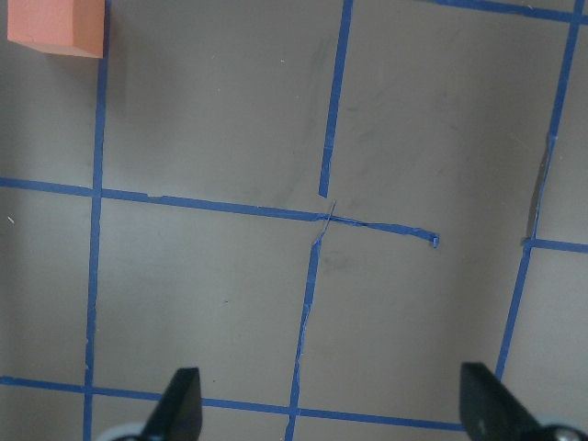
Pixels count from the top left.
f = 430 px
### What's the approach distance from the fingertips to the orange block, in cm?
Estimated 23.7 centimeters.

### teleop check: sideways distance from claw to the orange block, in cm?
Something like 23.0 centimeters left.

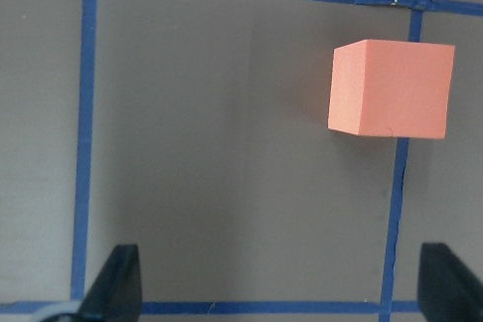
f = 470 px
### What's the approach distance from the fingertips to the orange block, in cm?
Estimated 12.9 centimeters.

### teleop check: sideways distance from claw to the orange block, in cm?
Something like 7.1 centimeters right.

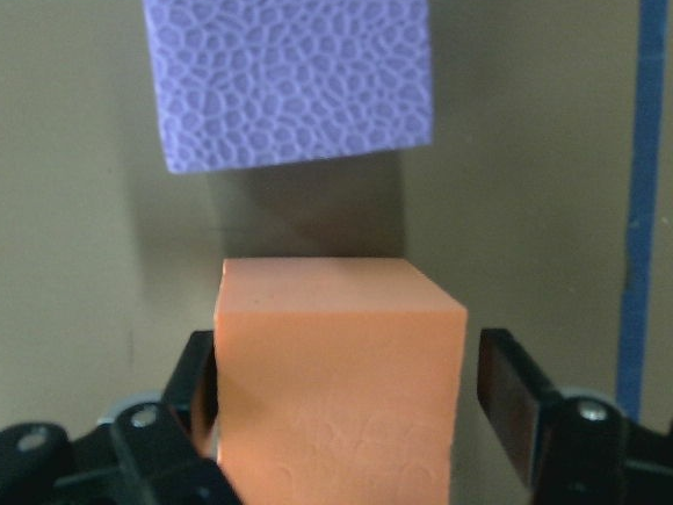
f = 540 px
### teleop check: sideways distance from claw to the orange block at (339,351), in cm?
Something like 0.4 centimeters left.

